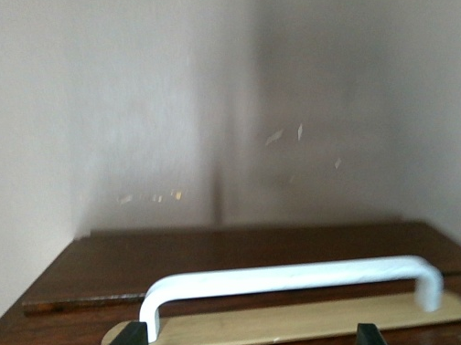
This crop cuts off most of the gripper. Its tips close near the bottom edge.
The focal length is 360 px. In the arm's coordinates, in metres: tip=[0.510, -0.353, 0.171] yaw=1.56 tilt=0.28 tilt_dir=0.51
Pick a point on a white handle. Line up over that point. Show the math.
White handle: at (237, 281)
Spot straight below the gripper: (236, 204)
Offset right in the image ≈ -0.005 m
Offset up in the image ≈ 0.013 m (measured in the arm's xy plane; from this camera angle, the point appears below the landing spot)
Image right, in the arm's axes = (cos(yaw), sin(yaw)) = (cos(1.56), sin(1.56)) = (0.011, 1.000)
Image up, in the arm's axes = (-sin(yaw), cos(yaw)) = (-1.000, 0.011)
Move = offset right × image right + offset up × image up = -0.005 × (0.011, 1.000) + 0.013 × (-1.000, 0.011) = (-0.013, -0.005) m
New position = tip + move = (0.510, -0.353) + (-0.013, -0.005) = (0.497, -0.358) m
Length of the move = √((-0.013)² + (-0.005)²) = 0.014 m
Lined up already (within 0.02 m)? 0.014 < 0.02, so yes
